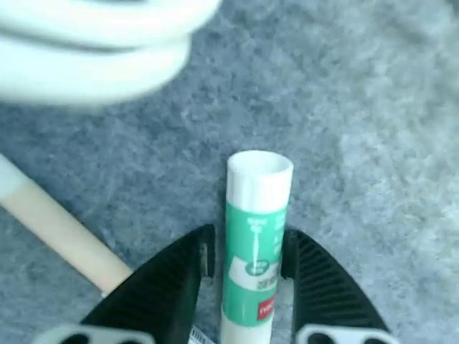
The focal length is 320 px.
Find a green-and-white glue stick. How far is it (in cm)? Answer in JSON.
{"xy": [259, 173], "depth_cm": 9.4}
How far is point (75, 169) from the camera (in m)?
0.109
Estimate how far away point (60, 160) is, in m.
0.108
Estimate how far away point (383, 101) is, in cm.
9.7
